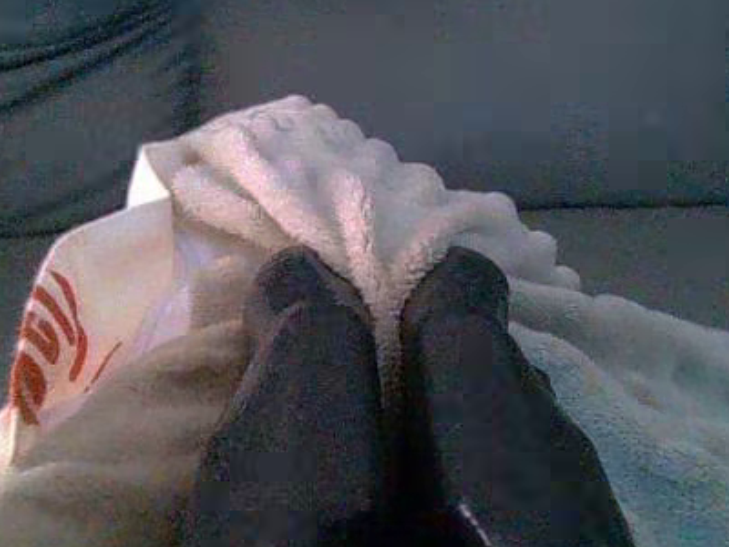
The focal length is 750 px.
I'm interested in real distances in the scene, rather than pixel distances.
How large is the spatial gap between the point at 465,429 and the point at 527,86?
0.65m

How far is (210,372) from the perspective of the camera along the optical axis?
0.326 feet

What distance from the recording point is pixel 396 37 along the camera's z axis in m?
0.68

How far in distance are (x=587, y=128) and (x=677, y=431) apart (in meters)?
0.61

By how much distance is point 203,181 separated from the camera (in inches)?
5.43

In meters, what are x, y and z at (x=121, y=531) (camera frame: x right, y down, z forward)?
(-0.023, 0.024, 0.070)

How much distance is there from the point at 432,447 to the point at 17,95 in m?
0.72

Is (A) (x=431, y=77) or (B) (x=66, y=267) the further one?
(A) (x=431, y=77)

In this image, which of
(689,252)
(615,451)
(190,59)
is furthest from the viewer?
(190,59)

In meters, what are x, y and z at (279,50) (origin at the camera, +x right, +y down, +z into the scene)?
(-0.081, -0.212, 0.700)

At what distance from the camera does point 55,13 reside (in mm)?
668

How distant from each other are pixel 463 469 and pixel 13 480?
42 mm

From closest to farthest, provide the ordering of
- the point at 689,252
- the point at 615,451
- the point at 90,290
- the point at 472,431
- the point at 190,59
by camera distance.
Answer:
the point at 472,431
the point at 615,451
the point at 90,290
the point at 689,252
the point at 190,59

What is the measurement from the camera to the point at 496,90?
2.209ft

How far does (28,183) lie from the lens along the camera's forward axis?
0.69 meters

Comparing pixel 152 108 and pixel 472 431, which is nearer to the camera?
pixel 472 431

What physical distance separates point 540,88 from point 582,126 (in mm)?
51

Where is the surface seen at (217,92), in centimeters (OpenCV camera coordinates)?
(-14.3, -17.7, 71.7)

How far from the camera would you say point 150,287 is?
0.449ft

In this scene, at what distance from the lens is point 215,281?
126 millimetres

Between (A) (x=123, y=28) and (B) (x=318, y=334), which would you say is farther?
(A) (x=123, y=28)

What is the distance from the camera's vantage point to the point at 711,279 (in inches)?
22.21

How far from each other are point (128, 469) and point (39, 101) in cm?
69.2
